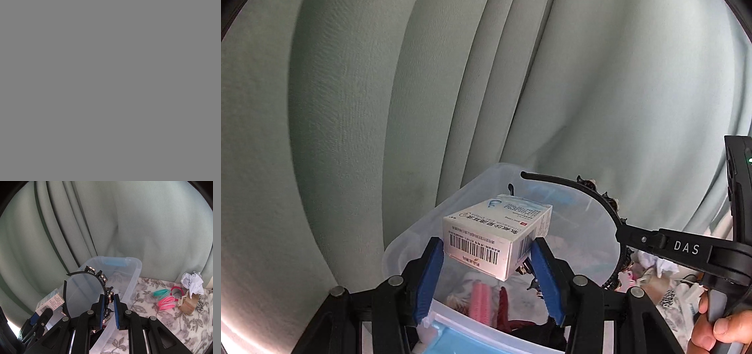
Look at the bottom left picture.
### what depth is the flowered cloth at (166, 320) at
Somewhere near 19.5 cm.

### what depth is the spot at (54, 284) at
Somewhere near 26.3 cm.

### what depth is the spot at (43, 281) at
Somewhere near 22.7 cm.

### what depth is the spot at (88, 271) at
Somewhere near 16.1 cm.

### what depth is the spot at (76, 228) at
Somewhere near 24.4 cm.

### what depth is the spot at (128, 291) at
Somewhere near 15.9 cm.

